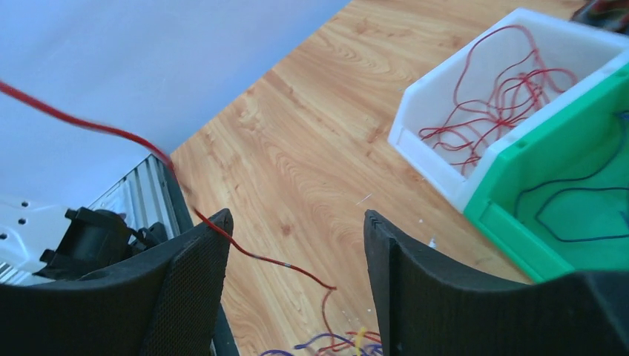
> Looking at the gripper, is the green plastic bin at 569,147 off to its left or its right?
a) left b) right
b)
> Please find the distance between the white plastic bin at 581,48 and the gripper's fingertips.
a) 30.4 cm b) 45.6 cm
a)
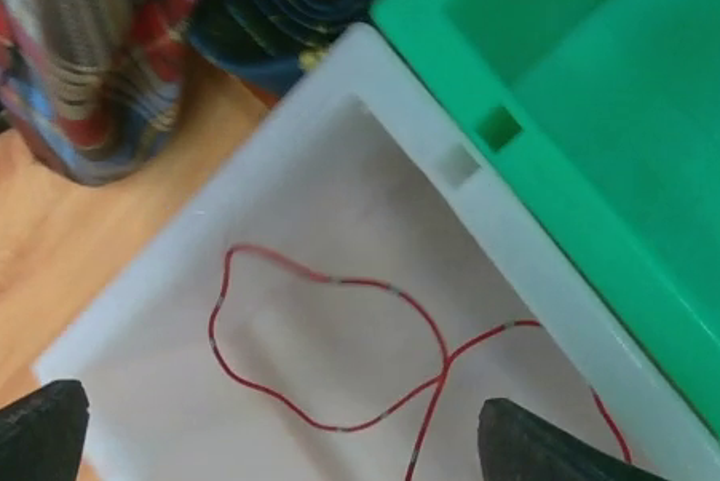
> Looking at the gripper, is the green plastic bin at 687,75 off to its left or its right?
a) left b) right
b)
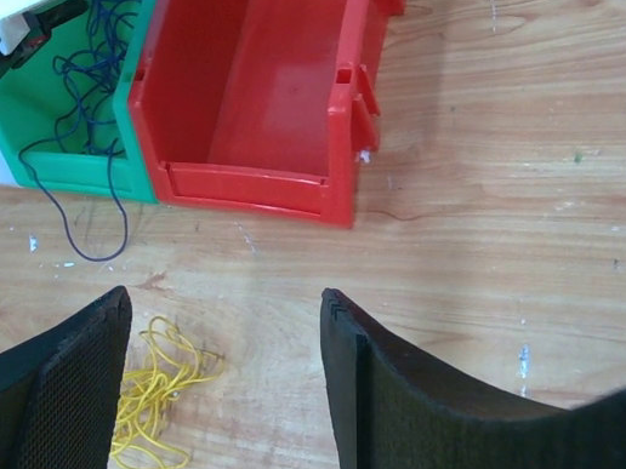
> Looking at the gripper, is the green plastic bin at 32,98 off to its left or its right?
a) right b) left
b)
